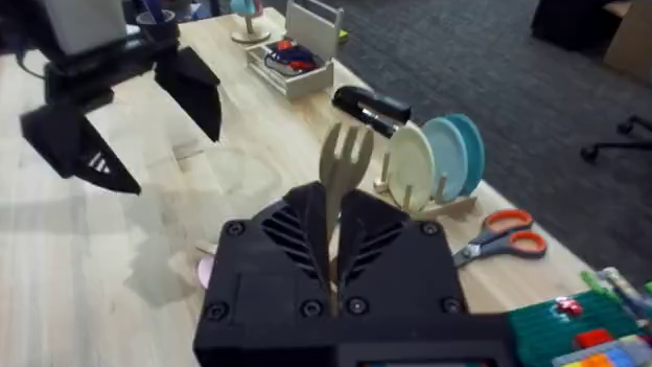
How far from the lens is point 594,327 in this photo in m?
0.397

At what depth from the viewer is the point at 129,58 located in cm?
36.8

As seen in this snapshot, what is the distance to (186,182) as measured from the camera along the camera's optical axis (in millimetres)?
599

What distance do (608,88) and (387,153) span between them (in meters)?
2.390

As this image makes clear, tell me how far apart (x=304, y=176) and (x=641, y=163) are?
1.875 meters

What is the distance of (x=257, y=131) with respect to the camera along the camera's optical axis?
70.3 centimetres

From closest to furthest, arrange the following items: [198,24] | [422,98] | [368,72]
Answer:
[198,24] → [422,98] → [368,72]

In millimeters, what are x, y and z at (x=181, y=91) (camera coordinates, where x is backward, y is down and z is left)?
(-418, -101, 158)

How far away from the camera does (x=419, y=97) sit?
2.153 meters

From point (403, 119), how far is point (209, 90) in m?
0.345

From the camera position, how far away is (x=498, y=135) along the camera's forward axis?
1.909 meters

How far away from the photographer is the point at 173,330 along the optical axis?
41.8 cm

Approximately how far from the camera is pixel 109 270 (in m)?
0.479

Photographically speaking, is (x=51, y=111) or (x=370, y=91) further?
(x=370, y=91)

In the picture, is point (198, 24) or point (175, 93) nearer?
point (175, 93)

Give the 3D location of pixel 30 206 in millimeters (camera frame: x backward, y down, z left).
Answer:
(-568, 34, 434)

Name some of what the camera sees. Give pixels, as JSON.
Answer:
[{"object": "fork", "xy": [342, 183]}]

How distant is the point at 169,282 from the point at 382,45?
2.566 m
